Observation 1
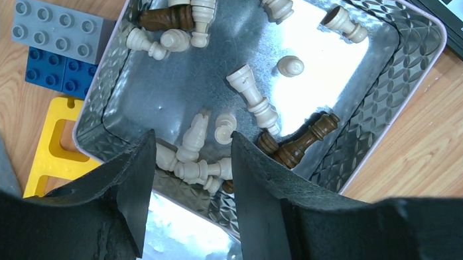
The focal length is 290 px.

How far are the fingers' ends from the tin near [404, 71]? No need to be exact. 14 centimetres
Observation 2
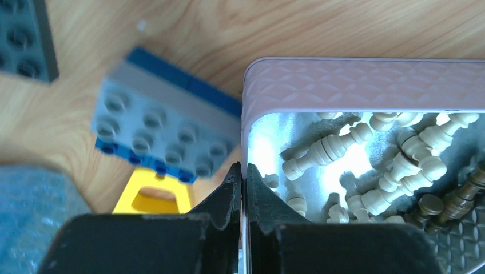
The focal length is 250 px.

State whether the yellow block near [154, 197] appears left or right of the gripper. left
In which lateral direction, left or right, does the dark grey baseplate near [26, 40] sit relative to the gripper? left
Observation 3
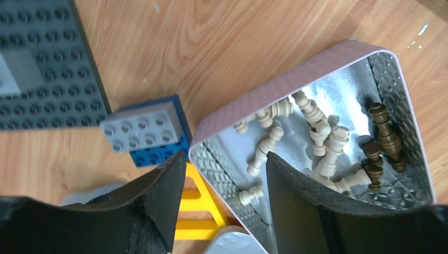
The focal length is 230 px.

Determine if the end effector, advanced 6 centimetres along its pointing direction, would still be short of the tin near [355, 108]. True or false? true
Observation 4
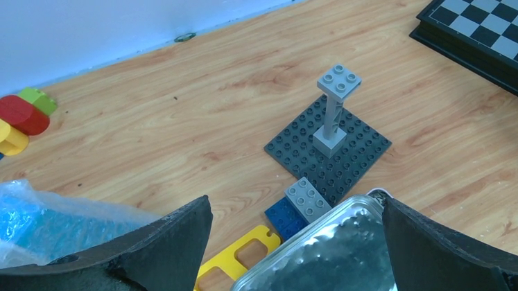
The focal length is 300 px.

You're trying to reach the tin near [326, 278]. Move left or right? right
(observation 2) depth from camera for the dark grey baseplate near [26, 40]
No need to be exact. 12 centimetres
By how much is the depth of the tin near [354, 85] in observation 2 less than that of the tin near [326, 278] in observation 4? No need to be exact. 19 centimetres
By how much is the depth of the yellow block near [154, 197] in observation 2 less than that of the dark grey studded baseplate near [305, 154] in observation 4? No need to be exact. 21 centimetres
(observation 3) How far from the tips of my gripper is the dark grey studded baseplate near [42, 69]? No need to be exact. 19 centimetres
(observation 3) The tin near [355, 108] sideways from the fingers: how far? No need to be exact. right 12 centimetres
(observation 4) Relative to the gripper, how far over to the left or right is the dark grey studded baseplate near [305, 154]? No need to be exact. right 1 centimetre
